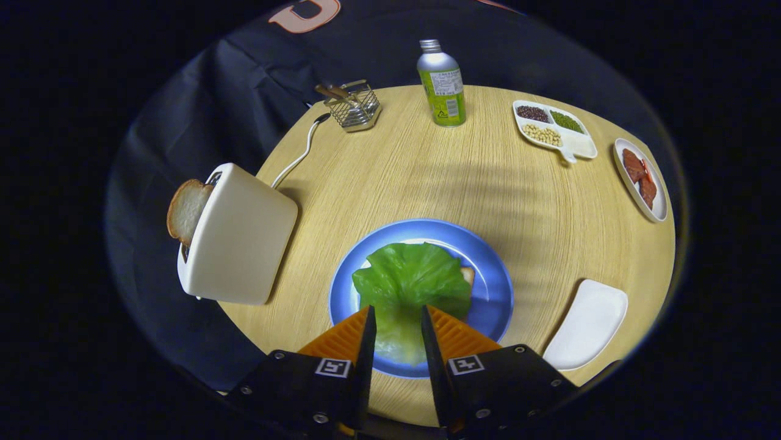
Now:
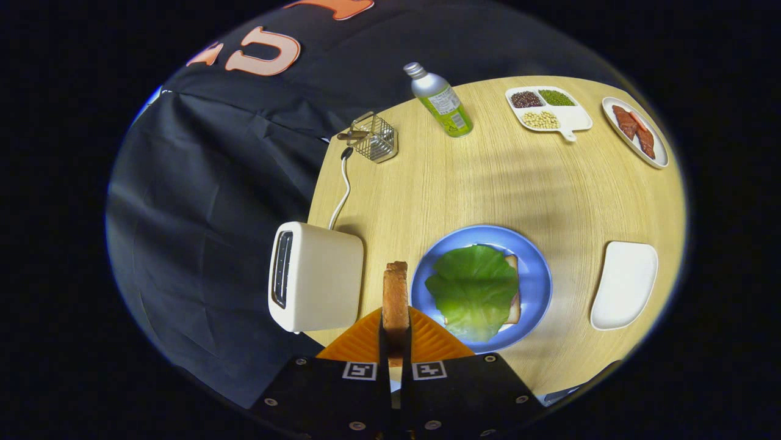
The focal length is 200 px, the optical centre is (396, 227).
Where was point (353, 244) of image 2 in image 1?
[286, 208]
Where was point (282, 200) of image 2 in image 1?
[240, 151]
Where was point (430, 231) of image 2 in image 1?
[378, 215]
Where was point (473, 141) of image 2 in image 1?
[460, 134]
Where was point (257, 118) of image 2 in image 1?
[259, 69]
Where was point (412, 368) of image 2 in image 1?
on the gripper
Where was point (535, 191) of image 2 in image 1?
[514, 201]
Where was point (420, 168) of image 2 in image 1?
[391, 146]
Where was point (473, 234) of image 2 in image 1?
[429, 230]
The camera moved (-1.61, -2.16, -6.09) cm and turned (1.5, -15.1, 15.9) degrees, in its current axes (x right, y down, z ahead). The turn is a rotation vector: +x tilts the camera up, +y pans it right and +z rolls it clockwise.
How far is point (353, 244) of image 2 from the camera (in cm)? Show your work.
Same point in image 1: (286, 208)
Lens distortion: too large to triangulate
Depth by eye ≈ 39.7 cm
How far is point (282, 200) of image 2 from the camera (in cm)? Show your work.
Same point in image 1: (240, 151)
Lens distortion: too large to triangulate
Depth by eye ≈ 87.7 cm
